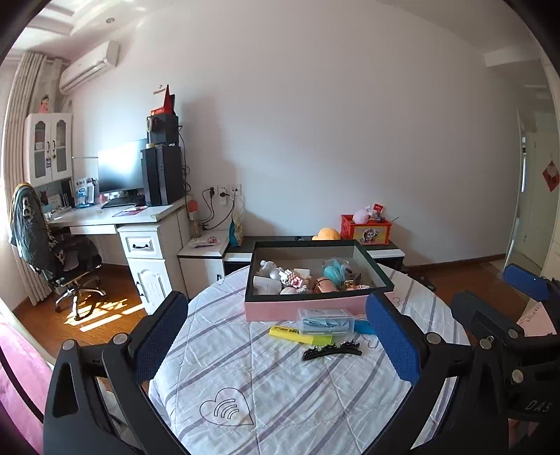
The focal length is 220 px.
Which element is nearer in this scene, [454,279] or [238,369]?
[238,369]

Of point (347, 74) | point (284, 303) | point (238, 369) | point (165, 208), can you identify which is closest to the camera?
point (238, 369)

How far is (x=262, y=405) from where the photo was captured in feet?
0.662

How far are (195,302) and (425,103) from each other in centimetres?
206.2

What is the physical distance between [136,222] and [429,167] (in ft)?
7.096

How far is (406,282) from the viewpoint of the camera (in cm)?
44.0

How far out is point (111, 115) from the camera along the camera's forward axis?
4.177 feet

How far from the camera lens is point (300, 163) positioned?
144.2cm

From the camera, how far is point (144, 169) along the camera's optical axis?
43.03 inches

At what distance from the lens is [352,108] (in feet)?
4.297

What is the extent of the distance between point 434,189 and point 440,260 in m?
0.749

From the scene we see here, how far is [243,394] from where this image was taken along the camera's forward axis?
0.714 ft

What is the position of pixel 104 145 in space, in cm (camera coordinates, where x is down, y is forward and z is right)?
(-75.1, 135.4, -150.9)

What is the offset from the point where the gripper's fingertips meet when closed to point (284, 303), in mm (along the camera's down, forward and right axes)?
(90, 222, 16)

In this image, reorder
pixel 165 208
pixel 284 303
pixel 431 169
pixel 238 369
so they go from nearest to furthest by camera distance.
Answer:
1. pixel 238 369
2. pixel 284 303
3. pixel 165 208
4. pixel 431 169

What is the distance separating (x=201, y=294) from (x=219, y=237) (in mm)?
1034

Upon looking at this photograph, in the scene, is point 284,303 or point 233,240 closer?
point 284,303

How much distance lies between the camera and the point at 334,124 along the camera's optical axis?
4.434 feet

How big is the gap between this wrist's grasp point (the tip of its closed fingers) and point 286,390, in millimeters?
201

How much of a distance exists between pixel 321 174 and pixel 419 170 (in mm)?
864

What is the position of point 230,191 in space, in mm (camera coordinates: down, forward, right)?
(-277, 1499, -320)

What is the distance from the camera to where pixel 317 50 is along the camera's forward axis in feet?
3.819

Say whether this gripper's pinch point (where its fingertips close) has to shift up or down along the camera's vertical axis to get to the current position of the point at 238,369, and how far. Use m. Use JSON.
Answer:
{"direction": "down", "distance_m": 0.165}

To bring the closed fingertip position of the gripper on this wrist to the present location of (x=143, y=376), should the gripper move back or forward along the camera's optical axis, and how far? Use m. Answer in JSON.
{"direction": "back", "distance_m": 0.075}

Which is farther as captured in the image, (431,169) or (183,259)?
(431,169)

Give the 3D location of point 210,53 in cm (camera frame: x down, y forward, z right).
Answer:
(-133.6, 116.2, -48.4)

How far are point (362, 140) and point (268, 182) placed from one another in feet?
2.484
